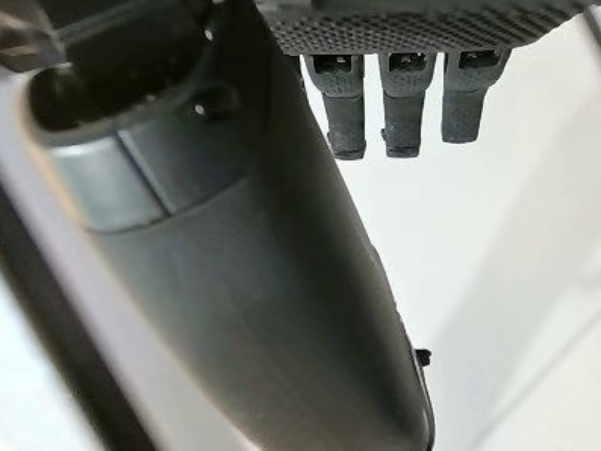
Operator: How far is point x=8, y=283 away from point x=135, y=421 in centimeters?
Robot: 11.3 cm
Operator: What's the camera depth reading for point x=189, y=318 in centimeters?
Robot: 6.5 cm
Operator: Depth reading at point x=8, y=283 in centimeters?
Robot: 30.4 cm
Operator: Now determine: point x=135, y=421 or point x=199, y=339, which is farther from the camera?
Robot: point x=135, y=421
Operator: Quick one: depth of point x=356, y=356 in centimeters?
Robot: 7.3 cm
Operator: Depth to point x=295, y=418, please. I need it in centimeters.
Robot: 7.6 cm
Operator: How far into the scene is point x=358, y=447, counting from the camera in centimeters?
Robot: 8.2 cm
